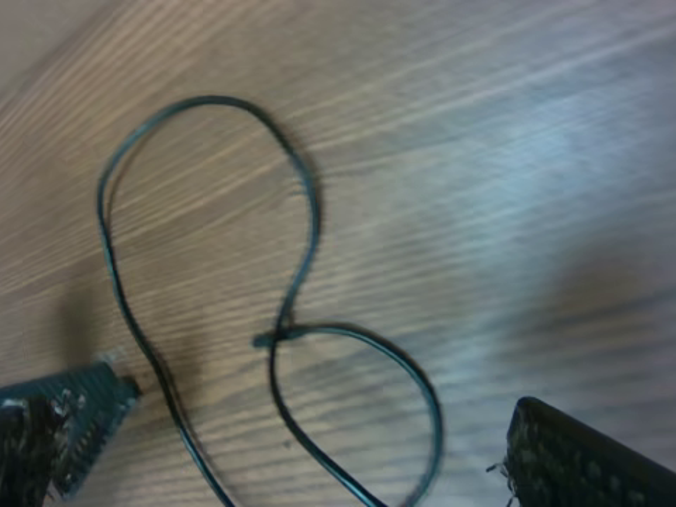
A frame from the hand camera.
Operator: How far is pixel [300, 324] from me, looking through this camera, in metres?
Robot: 0.248 m
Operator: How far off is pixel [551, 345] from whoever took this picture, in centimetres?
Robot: 20.0 cm
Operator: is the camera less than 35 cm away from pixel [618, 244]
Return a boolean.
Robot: true
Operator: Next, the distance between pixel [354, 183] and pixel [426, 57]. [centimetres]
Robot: 6.6 cm
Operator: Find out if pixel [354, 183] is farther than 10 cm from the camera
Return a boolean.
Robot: true
